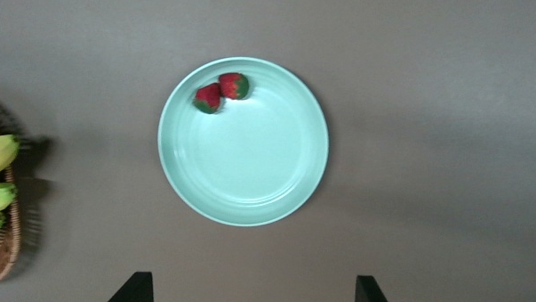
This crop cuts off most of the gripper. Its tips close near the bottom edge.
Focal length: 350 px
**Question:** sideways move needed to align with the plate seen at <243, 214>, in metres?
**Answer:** Left 0.032 metres

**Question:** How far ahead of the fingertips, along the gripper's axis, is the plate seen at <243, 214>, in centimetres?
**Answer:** 26.4 centimetres

